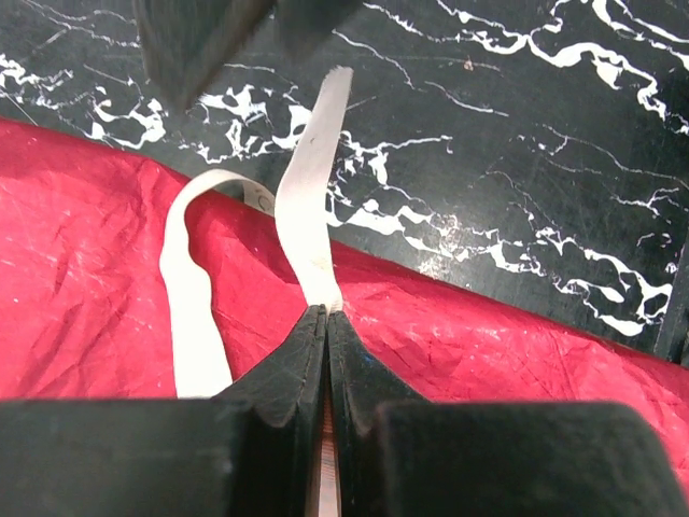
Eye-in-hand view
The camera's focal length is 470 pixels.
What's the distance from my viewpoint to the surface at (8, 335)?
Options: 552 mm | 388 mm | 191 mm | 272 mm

191 mm

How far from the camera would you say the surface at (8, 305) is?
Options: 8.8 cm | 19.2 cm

19.2 cm

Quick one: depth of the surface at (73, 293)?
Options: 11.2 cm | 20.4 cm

20.4 cm

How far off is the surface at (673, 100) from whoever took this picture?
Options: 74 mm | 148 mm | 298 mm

298 mm

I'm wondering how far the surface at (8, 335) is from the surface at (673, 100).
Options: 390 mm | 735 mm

390 mm

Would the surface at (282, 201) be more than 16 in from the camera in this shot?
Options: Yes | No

No

